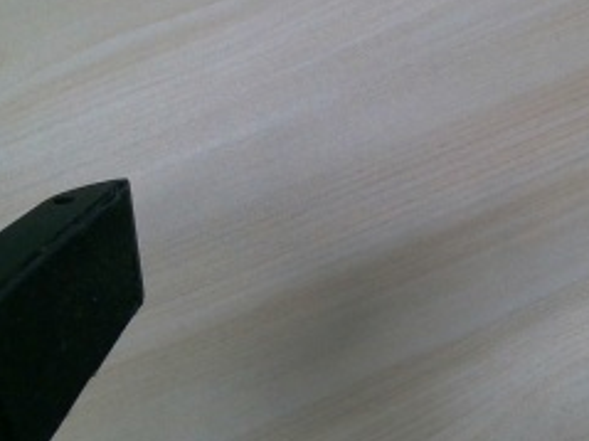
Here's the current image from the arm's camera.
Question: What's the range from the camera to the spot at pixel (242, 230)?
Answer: roughly 6.3 inches

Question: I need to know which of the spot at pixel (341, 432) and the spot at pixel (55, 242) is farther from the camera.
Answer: the spot at pixel (341, 432)

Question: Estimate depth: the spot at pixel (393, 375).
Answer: roughly 5.9 inches

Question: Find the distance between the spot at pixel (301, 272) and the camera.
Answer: roughly 6.2 inches

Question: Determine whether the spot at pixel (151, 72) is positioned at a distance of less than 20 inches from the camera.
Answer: yes

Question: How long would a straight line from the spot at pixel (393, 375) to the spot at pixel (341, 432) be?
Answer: roughly 0.8 inches

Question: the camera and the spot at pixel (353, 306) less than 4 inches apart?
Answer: no

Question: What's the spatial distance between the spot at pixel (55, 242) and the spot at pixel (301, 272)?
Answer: roughly 3.5 inches

